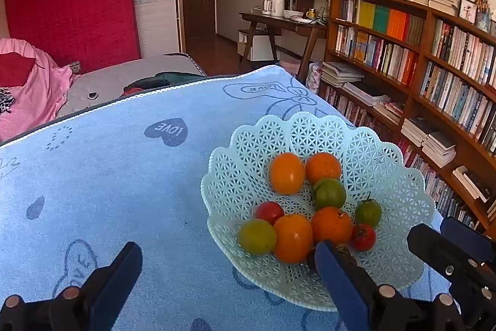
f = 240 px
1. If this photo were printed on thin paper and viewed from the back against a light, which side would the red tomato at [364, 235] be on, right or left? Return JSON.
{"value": "left"}
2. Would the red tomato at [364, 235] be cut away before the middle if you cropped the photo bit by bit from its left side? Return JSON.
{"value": "no"}
